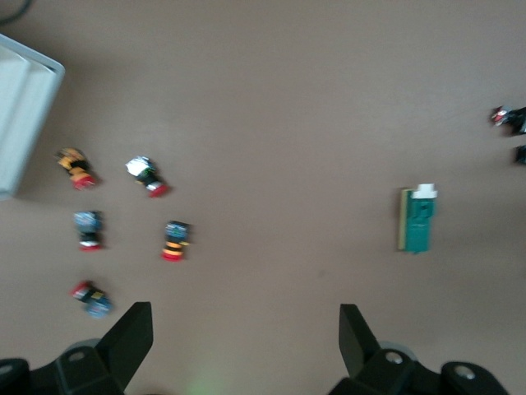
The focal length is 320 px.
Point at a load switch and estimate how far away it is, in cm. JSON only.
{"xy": [418, 218], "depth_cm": 60.2}
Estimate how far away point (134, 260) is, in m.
0.651
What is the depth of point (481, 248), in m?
0.646
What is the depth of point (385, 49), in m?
0.602
